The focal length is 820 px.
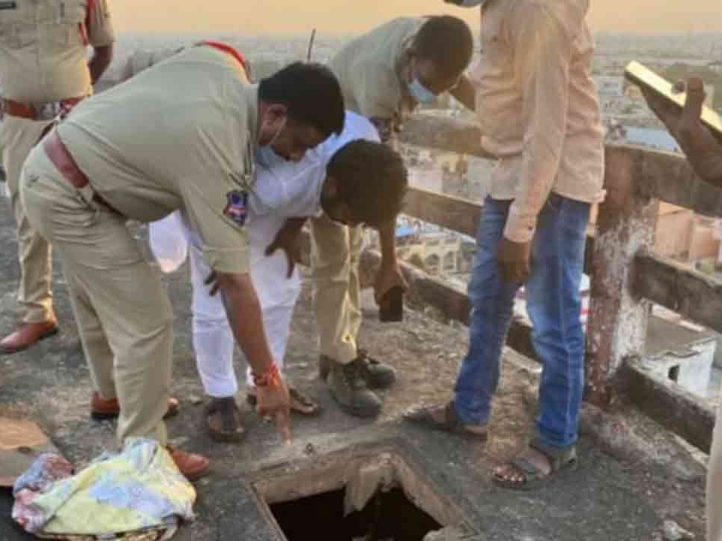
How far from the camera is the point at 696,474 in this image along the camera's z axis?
10.0 feet

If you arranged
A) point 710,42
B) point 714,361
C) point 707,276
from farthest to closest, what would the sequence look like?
point 714,361
point 710,42
point 707,276

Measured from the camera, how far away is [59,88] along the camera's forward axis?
4.03 metres

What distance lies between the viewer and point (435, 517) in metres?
2.93

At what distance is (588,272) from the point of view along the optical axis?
3.42 meters

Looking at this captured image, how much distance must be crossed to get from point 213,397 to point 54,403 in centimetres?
77

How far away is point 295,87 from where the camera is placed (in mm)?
2403

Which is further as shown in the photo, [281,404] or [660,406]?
[660,406]

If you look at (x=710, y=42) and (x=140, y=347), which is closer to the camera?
(x=140, y=347)

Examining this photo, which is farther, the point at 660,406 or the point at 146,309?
the point at 660,406

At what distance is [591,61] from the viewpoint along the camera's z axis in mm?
2716

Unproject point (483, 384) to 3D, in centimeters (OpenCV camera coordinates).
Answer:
(47, 44, 316)

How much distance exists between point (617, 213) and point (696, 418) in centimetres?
82

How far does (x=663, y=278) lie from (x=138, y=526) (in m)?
2.11

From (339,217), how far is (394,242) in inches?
22.3

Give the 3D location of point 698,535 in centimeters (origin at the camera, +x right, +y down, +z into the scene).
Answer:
(110, 86, 272)

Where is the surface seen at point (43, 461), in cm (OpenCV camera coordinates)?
(-109, 66, 275)

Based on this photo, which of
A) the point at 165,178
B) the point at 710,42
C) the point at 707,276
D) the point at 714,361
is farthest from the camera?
the point at 714,361

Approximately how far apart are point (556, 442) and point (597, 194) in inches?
36.2

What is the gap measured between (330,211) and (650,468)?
60.4 inches

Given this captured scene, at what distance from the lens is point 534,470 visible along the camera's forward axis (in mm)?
2965

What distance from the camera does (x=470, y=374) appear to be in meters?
3.18

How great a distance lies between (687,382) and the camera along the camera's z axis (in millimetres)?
5146
